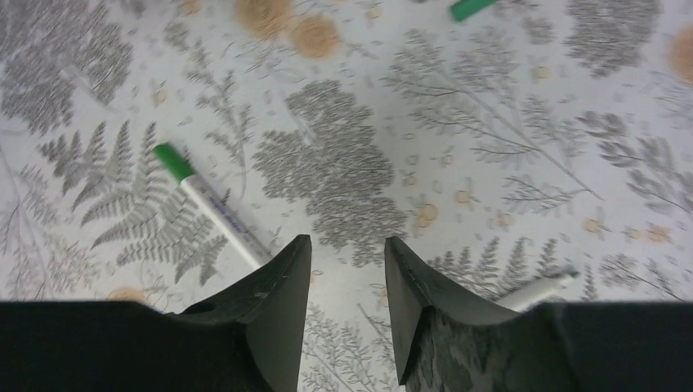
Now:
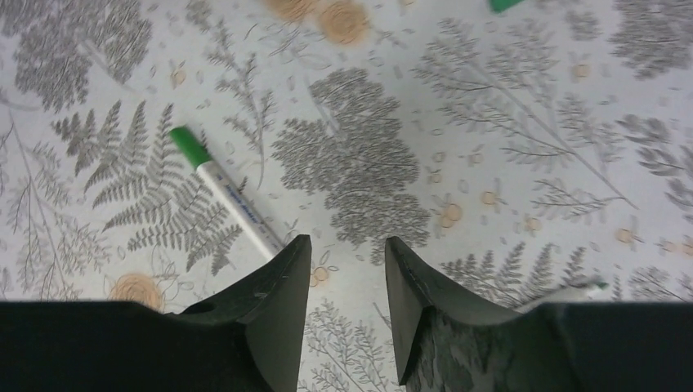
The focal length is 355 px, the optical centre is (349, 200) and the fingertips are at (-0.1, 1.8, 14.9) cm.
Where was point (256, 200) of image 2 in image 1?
[239, 210]
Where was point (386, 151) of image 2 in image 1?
[361, 157]
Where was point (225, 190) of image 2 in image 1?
[209, 202]
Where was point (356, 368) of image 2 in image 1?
[345, 369]
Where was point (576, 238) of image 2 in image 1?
[547, 231]
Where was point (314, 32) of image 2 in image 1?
[287, 47]
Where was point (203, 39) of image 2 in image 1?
[181, 59]
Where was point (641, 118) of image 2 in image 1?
[599, 113]
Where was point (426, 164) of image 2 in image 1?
[400, 167]
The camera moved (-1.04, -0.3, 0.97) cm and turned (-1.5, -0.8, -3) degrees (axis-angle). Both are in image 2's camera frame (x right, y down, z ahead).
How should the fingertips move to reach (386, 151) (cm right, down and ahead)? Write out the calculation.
Match in image 1: (361, 157)
Lens distortion: small
Corrected for the turn = (361, 157) rotated by (1.5, 0.8, 3) degrees = (369, 148)
Shift in x = 369 - 386 = -17 px
Pixels from centre = 369 - 349 = 20 px
Depth = (focal length × move right - pixels from centre × move ahead) / shift = (355 × (-1.04) - 20 × 0.97) / (-17) = (-369.2 - 19.4) / (-17) = -388.6 / (-17) = 22.9 cm
Right of the camera = (x - centre x) × depth / focal length = (386 - 349) × 22.9 / 355 = 2.4 cm
Down from the camera = (y - centre y) × depth / focal length = (151 - 200) × 22.9 / 355 = -3.2 cm
Offset = (right, down, depth) - fingertips = (2.4, -3.2, 22.9) - (-0.1, 1.8, 14.9) = (2.5, -5.0, 8.0) cm
If I closed now, would that point be between the fingertips? no
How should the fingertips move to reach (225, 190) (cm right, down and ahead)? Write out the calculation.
Match in image 1: (209, 202)
Lens distortion: small
Corrected for the turn = (209, 202) rotated by (1.5, 0.8, 3) degrees = (215, 186)
Shift in x = 215 - 225 = -10 px
Pixels from centre = 215 - 349 = -134 px
Depth = (focal length × move right - pixels from centre × move ahead) / shift = (355 × (-1.04) - (-134) × 0.97) / (-10) = (-369.2 - (-129.98)) / (-10) = -239.22 / (-10) = 23.9 cm
Right of the camera ≈ -8.5 cm
Down from the camera ≈ -0.6 cm
Offset = (right, down, depth) - fingertips = (-8.5, -0.6, 23.9) - (-0.1, 1.8, 14.9) = (-8.4, -2.4, 9.0) cm
If I closed now, would that point be between the fingertips? no
